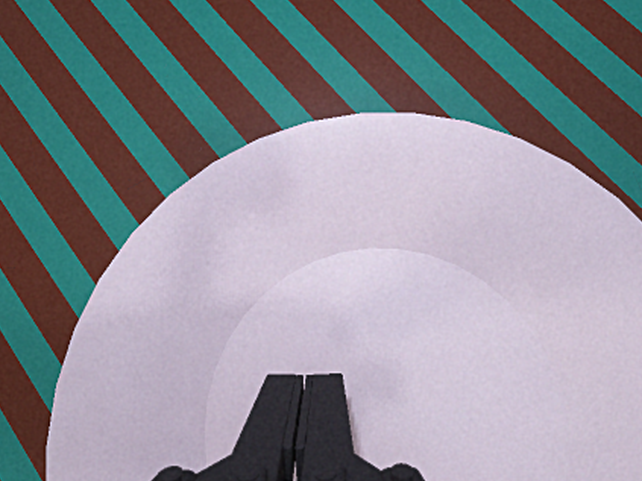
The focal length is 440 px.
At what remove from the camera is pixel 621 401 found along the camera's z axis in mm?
136

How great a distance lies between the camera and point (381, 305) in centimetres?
15.8

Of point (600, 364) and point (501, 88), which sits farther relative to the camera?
point (501, 88)

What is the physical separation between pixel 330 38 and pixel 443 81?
0.170 ft

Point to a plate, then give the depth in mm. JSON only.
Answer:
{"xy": [428, 326], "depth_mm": 154}

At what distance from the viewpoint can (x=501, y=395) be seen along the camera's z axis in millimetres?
146

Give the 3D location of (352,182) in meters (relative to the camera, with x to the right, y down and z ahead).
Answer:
(0.012, -0.021, 0.160)

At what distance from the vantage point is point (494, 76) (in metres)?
0.177

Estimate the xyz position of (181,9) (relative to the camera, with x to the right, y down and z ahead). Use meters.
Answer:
(-0.062, -0.102, 0.202)

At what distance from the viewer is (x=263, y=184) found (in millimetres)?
161

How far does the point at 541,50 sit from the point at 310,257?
0.412ft

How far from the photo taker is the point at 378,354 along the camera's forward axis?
0.505ft

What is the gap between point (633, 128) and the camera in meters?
0.166

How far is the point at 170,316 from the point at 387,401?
0.268ft

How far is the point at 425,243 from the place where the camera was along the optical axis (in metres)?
0.159
